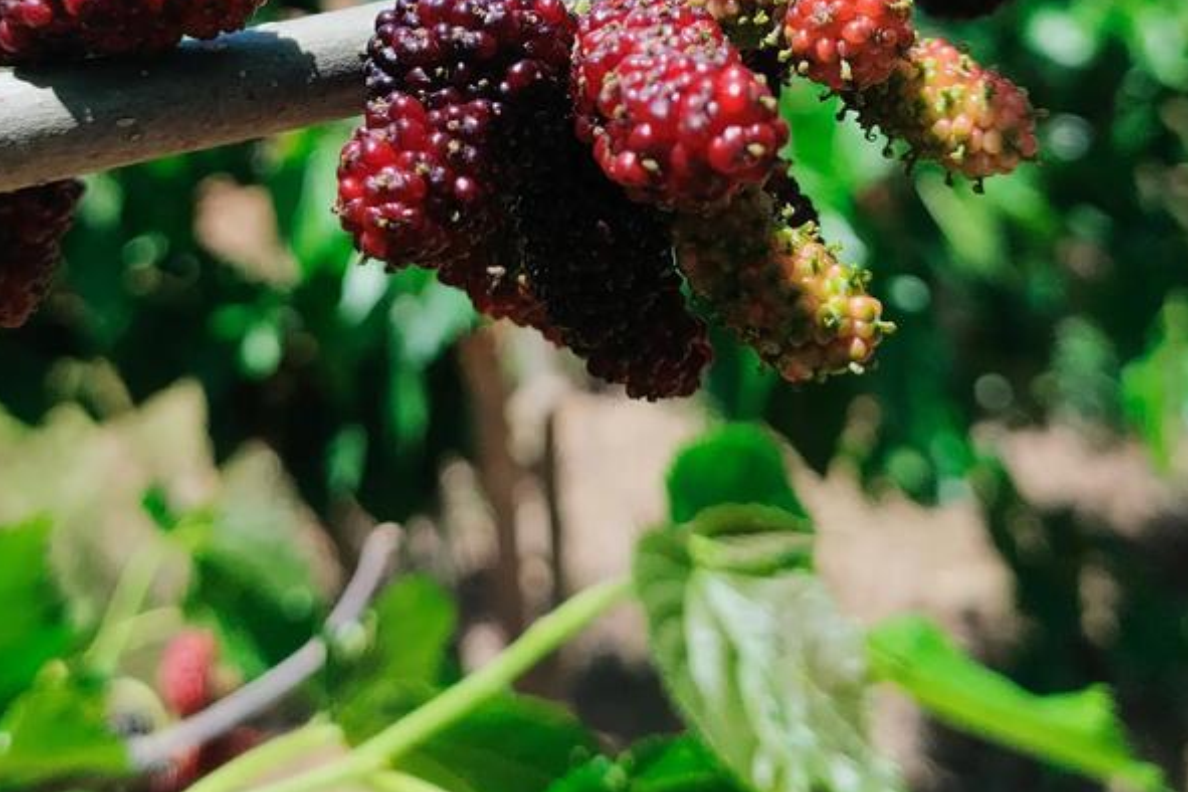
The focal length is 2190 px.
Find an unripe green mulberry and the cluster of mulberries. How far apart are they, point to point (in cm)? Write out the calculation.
Unripe green mulberry: pixel (780, 288), depth ≈ 15.9 cm
Cluster of mulberries: pixel (652, 147), depth ≈ 15.2 cm
Offset in the image plane ≈ 1.4 cm
Depth offset = 15.9 - 15.2 = 0.7 cm
Total distance = sqrt(offset in the image plane^2 + depth offset^2) = sqrt(1.4^2 + 0.7^2) = 1.6 cm
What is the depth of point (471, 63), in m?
0.164
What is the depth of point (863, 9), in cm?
15.9
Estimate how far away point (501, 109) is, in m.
0.167
